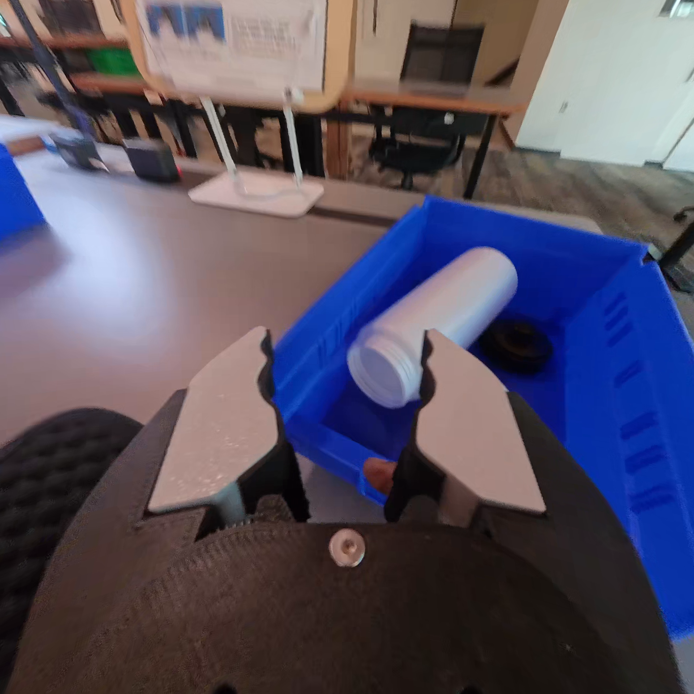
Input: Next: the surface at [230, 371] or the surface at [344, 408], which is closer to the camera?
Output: the surface at [230, 371]
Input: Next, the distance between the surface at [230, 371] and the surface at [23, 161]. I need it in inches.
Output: 37.7 inches
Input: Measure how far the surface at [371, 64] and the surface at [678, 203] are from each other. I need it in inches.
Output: 175.8 inches
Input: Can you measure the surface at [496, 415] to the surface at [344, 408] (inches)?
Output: 6.9 inches
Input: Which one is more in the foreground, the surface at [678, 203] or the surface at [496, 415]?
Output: the surface at [496, 415]
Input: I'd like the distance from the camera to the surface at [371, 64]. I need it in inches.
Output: 177.9 inches
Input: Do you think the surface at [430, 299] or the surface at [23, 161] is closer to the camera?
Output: the surface at [430, 299]
